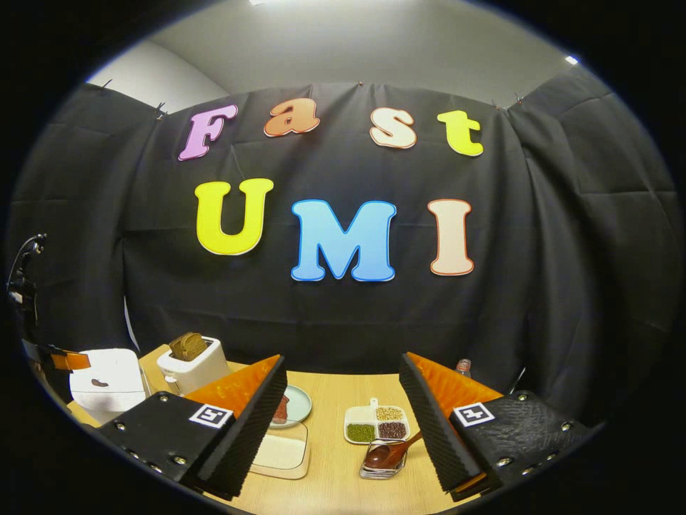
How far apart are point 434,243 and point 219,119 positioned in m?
1.099

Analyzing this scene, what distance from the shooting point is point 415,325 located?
74.2cm

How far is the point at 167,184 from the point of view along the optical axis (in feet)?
2.412

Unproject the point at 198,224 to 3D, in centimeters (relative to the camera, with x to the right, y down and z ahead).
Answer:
(-54.9, -14.3, 74.2)

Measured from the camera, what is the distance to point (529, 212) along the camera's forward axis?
70.5cm

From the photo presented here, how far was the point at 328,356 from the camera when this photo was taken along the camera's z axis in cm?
74.0

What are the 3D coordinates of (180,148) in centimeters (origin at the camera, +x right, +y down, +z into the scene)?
(-73.3, -56.4, 72.9)

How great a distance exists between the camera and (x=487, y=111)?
787mm

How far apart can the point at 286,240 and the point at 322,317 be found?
0.319 metres

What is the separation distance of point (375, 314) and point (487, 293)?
0.437 m

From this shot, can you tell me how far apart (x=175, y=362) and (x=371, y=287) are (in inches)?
25.40

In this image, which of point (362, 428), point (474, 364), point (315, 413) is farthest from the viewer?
point (474, 364)

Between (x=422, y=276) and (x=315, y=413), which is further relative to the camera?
(x=422, y=276)

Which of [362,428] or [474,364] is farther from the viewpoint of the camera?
[474,364]

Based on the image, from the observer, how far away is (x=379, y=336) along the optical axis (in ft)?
2.436

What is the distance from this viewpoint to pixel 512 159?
74.2cm

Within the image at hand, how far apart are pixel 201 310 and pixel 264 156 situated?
710mm

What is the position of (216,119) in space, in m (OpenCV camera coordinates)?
(-0.585, -0.726, 0.757)

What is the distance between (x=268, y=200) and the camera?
0.757m

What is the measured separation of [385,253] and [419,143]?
0.529 m

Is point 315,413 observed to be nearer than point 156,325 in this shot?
Yes

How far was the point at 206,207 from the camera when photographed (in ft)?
2.444

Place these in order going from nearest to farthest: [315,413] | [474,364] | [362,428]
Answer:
[362,428]
[315,413]
[474,364]
